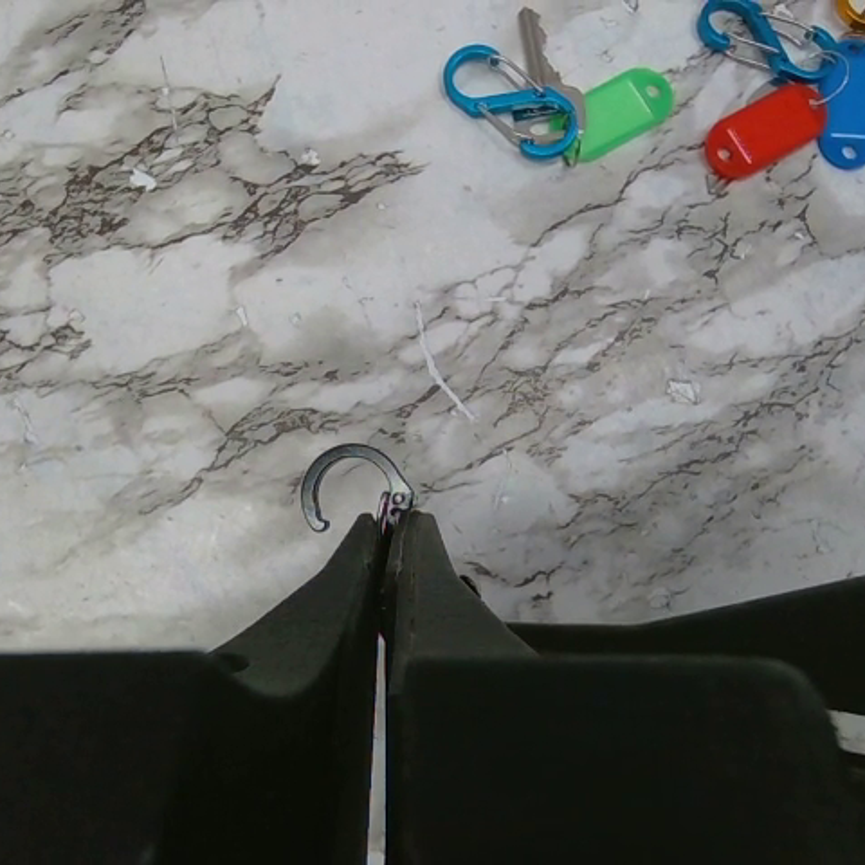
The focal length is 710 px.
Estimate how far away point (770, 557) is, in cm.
23.0
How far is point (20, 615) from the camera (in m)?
0.209
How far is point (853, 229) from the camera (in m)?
0.248
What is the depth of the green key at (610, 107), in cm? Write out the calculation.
True size ≈ 2.2 cm
Edges: (598, 85), (629, 139)
Size in the image = √((629 − 598)² + (139 − 85)²) = 62 px
Depth = focal length × true size / size in the image = 710 × 2.2 / 62 = 25.2 cm
